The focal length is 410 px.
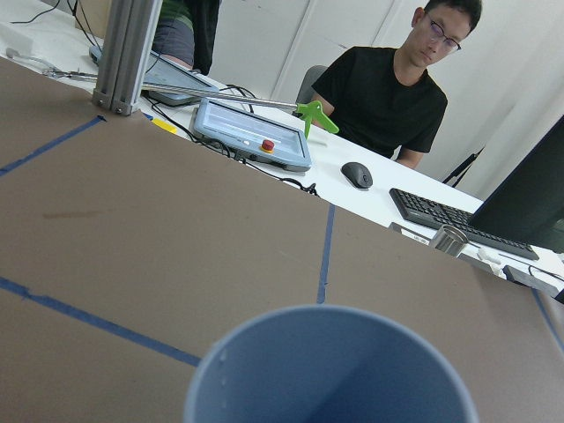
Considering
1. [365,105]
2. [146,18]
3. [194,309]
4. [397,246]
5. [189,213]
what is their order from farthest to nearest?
[365,105]
[397,246]
[146,18]
[189,213]
[194,309]

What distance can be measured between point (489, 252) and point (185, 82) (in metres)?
0.920

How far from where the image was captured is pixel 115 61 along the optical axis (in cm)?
62.0

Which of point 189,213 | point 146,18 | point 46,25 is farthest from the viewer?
point 46,25

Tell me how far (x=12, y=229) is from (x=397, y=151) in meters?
1.447

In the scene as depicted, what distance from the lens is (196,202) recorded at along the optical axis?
55.7 cm

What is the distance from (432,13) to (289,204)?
1.019m

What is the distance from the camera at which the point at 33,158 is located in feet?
1.635

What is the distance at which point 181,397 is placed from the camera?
1.081 feet

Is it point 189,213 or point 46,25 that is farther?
point 46,25

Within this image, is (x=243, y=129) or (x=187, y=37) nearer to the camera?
(x=243, y=129)

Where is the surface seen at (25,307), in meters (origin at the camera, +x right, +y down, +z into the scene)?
(-0.214, 0.081, 0.337)

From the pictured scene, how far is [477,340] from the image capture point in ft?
1.807

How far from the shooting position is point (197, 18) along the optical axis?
5.122 ft

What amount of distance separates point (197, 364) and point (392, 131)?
1.324 m

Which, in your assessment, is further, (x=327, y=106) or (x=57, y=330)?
(x=327, y=106)

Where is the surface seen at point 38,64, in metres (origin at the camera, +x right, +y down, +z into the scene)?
(-0.559, -0.332, 0.928)

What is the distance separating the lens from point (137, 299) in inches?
15.31

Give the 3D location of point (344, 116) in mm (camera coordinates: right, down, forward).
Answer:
(227, -347, 1516)

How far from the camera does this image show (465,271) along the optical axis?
0.699 m

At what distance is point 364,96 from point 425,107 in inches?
9.03

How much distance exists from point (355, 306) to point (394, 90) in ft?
3.755

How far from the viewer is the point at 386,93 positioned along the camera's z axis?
57.76 inches
